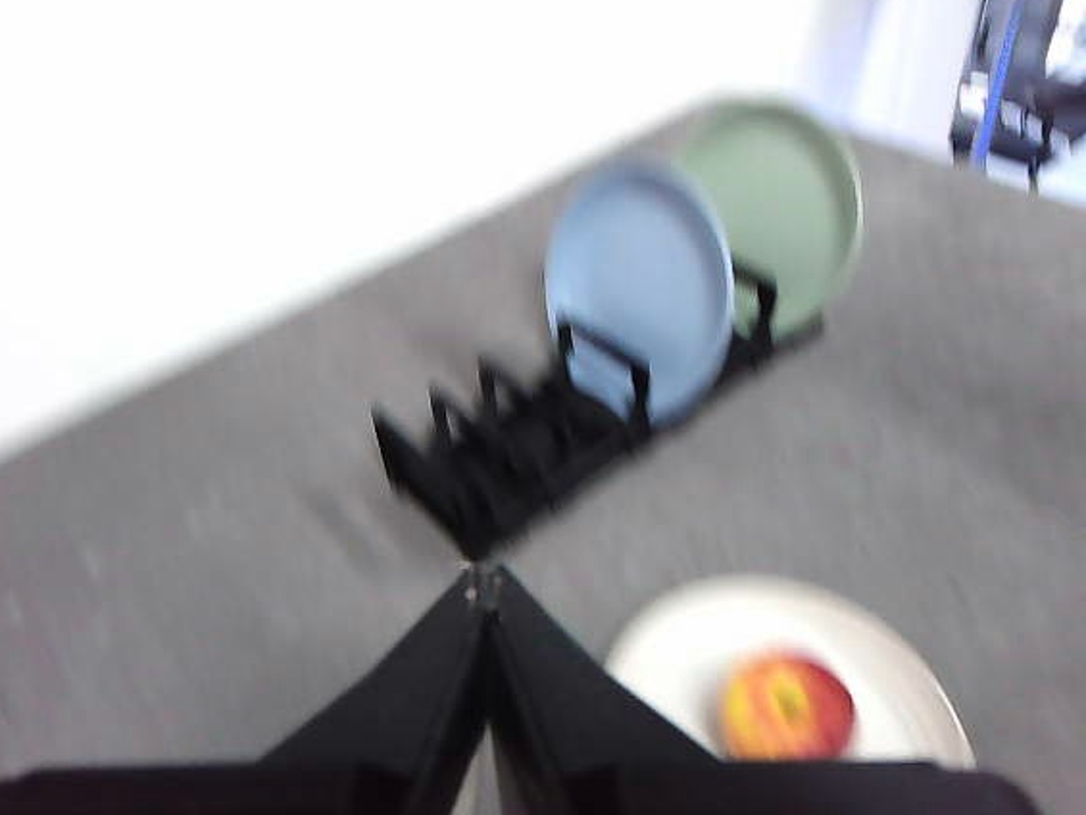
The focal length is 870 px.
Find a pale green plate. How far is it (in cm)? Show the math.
Position in the image: (775, 175)
Opposite edges: (733, 103), (838, 286)
Apparent size = √((838 - 733)² + (286 - 103)²) = 211 px
Actual size ≈ 18.5 cm
Distance from the camera = focal length · actual size / apparent size = 870 · 18.5 / 211 = 76.3 cm
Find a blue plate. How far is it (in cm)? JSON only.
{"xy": [639, 262], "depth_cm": 70.8}
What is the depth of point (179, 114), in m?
0.765
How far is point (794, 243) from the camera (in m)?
0.743
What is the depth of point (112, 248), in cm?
78.8
